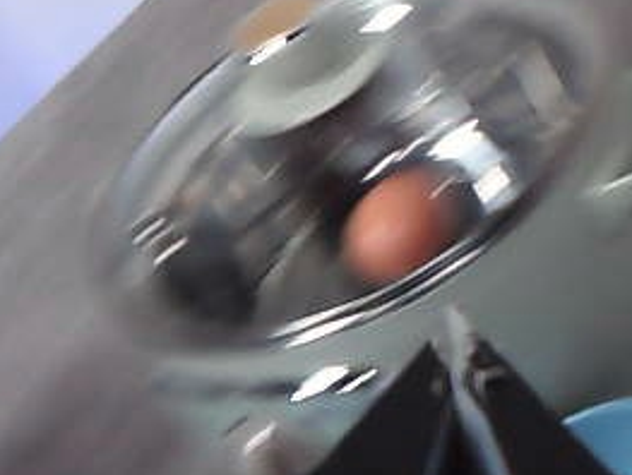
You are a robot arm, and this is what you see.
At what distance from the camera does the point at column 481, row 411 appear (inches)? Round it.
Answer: 4 inches or so.
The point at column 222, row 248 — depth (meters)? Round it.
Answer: It's 0.51 meters away.
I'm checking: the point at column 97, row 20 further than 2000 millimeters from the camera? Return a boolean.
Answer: False
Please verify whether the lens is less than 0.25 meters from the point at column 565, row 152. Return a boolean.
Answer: False
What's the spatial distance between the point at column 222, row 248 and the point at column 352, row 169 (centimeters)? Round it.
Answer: Roughly 8 centimeters.
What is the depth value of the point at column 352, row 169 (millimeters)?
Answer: The camera is 546 millimeters from the point at column 352, row 169.
